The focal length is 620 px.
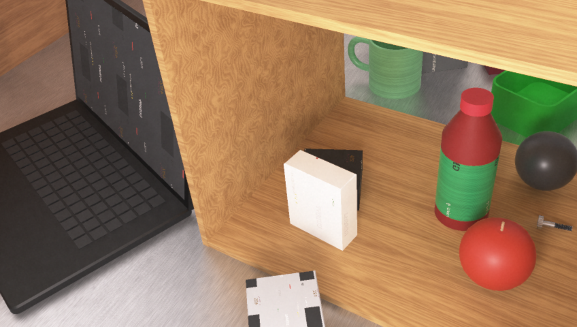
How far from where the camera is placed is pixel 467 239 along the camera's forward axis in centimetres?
58.9

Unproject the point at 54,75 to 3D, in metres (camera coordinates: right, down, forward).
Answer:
(-0.382, -0.144, 1.006)

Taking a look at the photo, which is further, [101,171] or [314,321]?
[101,171]

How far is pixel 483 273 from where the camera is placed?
573mm

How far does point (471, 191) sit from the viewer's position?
62.9 centimetres

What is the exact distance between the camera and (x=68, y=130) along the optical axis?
0.861m

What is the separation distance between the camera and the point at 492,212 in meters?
0.683

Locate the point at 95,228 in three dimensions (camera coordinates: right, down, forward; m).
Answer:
(-0.221, 0.075, 0.709)

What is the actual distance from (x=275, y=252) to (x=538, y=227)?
0.921 feet

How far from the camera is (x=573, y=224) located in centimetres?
66.1

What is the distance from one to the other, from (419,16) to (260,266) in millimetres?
342

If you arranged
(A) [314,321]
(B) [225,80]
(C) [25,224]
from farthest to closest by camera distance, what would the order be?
(C) [25,224], (B) [225,80], (A) [314,321]

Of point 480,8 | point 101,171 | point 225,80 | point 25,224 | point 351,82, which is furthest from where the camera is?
point 351,82

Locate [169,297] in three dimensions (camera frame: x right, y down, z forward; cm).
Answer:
(-12.3, 13.8, 64.0)

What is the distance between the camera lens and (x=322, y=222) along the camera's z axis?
652 mm

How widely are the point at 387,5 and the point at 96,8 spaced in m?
0.470

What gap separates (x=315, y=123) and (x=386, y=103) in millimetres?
117

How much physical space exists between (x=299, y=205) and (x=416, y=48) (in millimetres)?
306

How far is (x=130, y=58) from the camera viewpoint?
0.729 m

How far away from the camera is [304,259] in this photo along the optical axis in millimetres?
654

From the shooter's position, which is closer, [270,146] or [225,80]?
[225,80]

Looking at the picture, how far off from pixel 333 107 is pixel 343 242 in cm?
26.0

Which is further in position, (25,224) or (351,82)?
(351,82)
